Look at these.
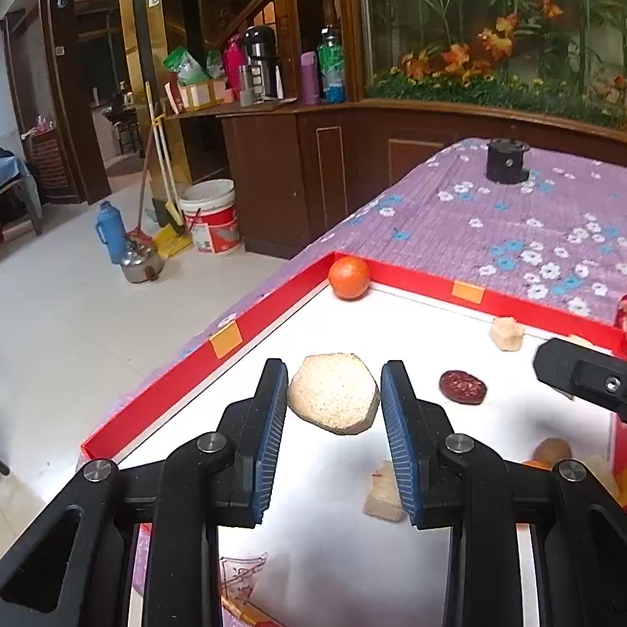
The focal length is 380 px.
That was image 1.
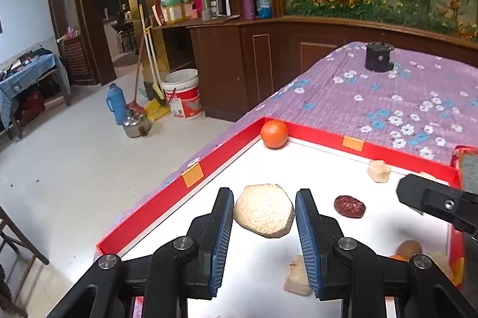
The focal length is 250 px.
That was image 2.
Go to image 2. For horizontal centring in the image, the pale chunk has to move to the left.
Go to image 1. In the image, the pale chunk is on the right.
